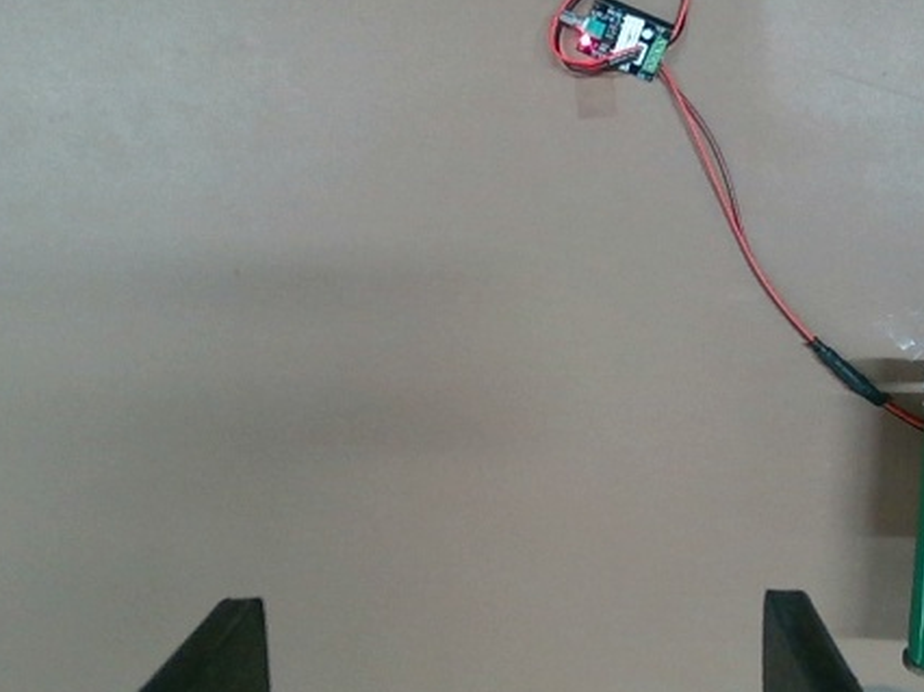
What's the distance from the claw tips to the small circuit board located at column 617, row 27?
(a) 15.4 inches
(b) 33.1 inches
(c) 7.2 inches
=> a
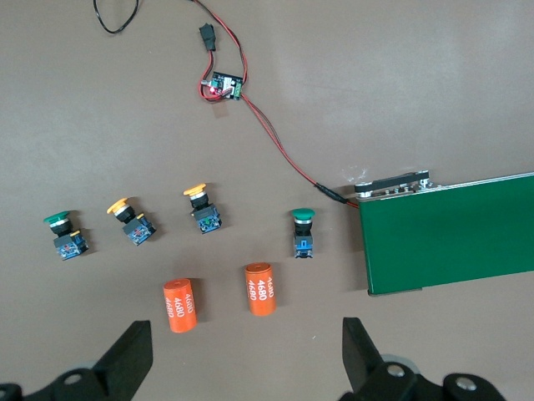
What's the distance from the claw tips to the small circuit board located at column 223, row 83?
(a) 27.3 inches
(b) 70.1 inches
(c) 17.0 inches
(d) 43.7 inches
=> c
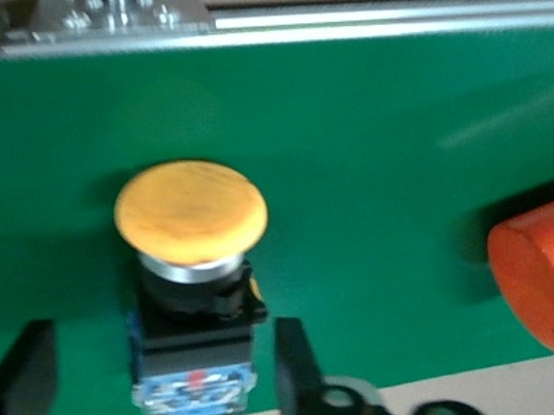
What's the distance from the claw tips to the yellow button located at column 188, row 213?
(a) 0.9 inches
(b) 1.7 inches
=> b
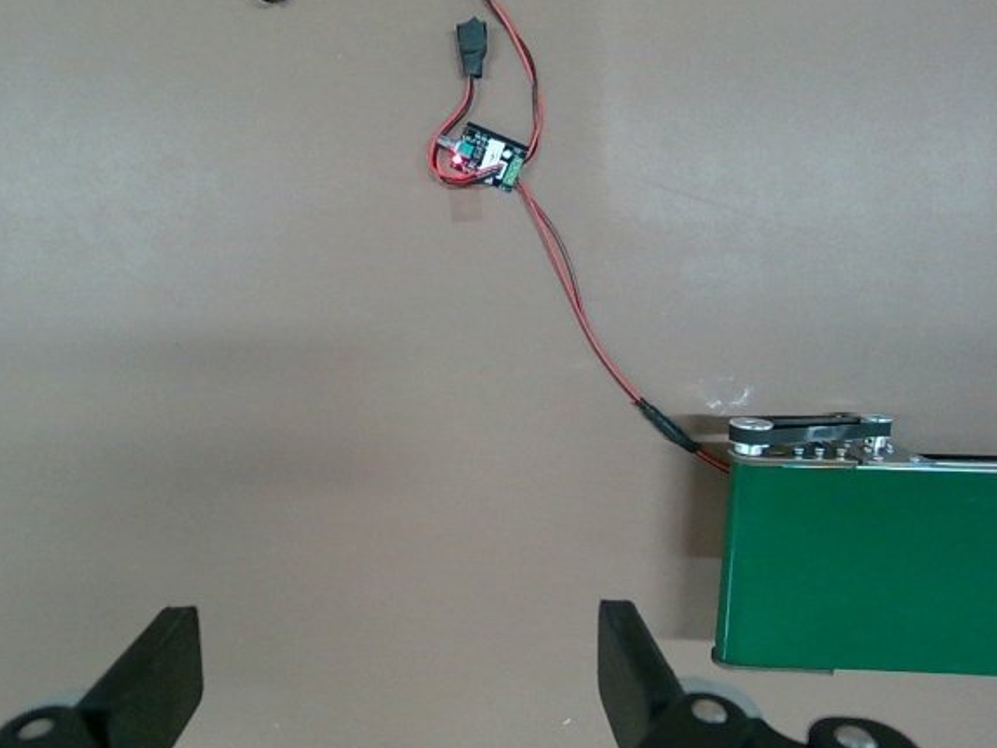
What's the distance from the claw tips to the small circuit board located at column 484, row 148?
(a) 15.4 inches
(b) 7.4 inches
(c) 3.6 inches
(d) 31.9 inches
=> a
